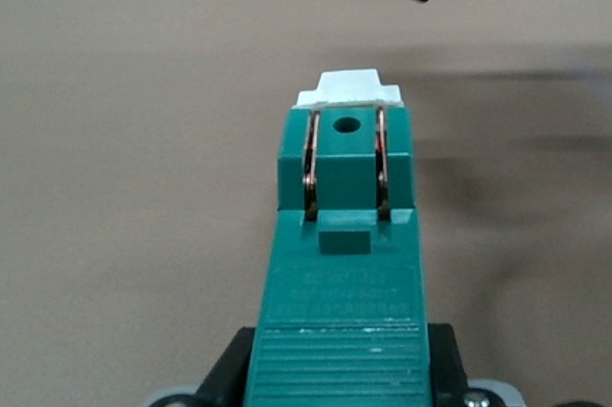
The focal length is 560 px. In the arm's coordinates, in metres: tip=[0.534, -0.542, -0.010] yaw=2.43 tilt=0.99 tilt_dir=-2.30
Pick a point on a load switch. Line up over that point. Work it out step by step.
Load switch: pixel (343, 269)
Going straight down, the gripper lands at: (345, 356)
Offset right in the picture: about 0.000 m
Offset up in the picture: about 0.005 m
Picture right, in the arm's axes = (cos(yaw), sin(yaw)) = (cos(2.43), sin(2.43)) = (-0.757, 0.653)
Picture up, in the arm's axes = (-sin(yaw), cos(yaw)) = (-0.653, -0.757)
Move = offset right * picture right + offset up * picture up = 0.000 * (-0.757, 0.653) + 0.005 * (-0.653, -0.757) = (-0.003, -0.004) m
Target = tip + move = (0.534, -0.542) + (-0.003, -0.004) = (0.531, -0.546) m
Length of the move = sqrt((-0.003)^2 + (-0.004)^2) = 0.005 m
Lined up before moving (within 0.02 m)? 0.005 < 0.02, so yes
